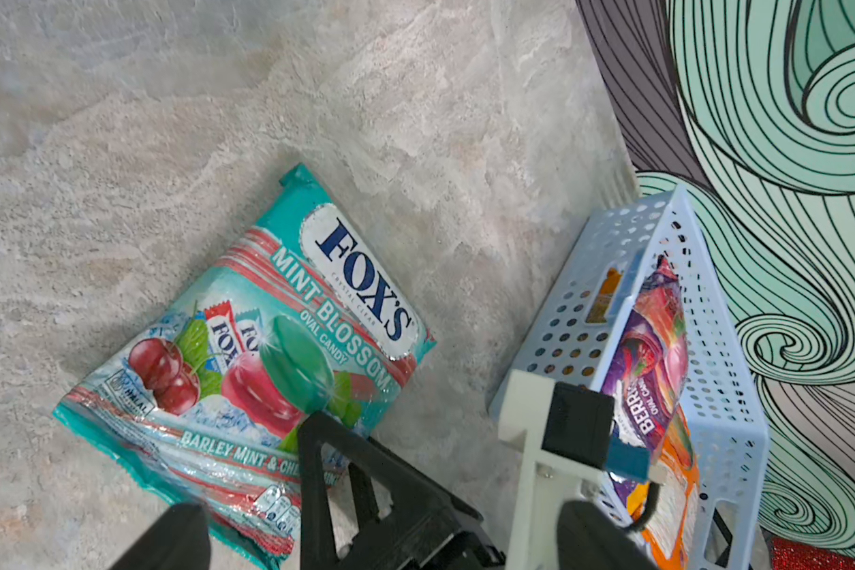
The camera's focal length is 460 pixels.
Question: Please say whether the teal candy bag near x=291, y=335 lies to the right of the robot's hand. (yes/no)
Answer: no

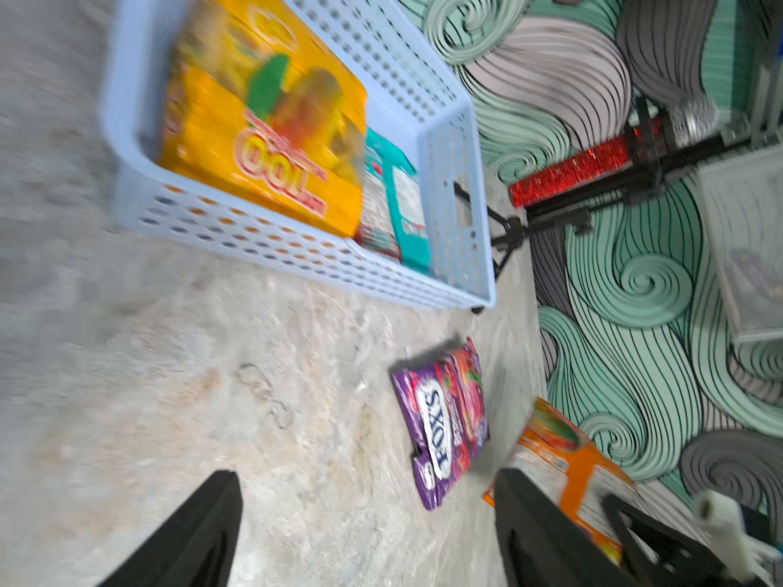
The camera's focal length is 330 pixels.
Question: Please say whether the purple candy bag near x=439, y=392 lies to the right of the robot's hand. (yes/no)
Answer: yes

